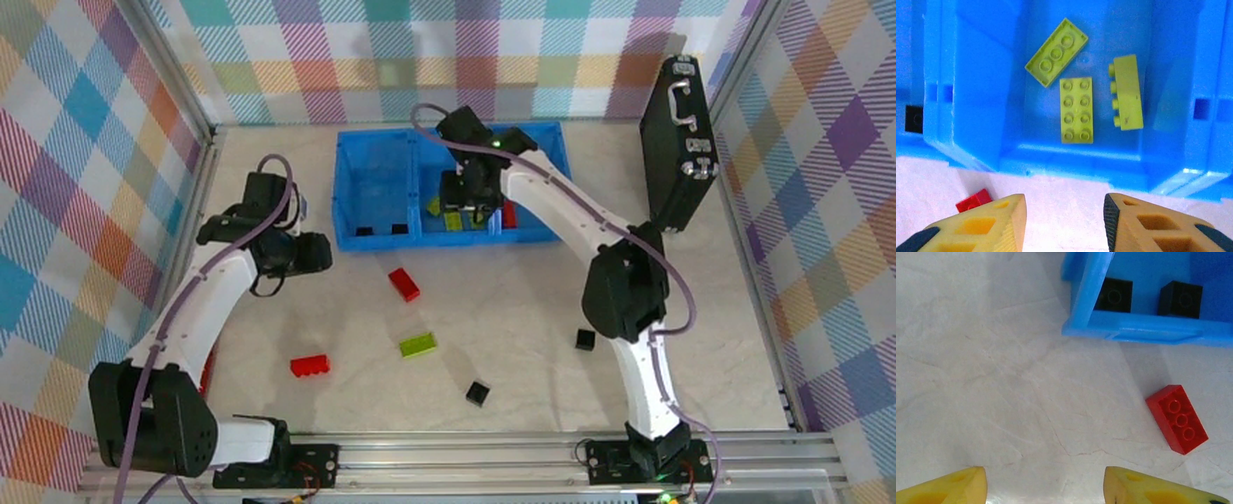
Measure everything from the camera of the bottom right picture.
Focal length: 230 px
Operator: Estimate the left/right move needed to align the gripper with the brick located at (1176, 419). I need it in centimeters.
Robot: 13.1 centimeters to the right
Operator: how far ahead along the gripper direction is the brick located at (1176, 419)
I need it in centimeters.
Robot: 12.2 centimeters
